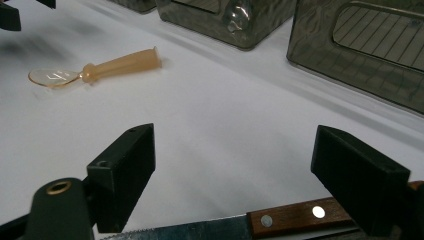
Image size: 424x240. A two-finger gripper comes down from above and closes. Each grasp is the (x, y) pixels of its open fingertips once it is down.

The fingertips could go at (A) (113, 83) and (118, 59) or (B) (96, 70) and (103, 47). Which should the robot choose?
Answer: A

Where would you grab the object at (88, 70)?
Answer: [[96, 87], [99, 62]]

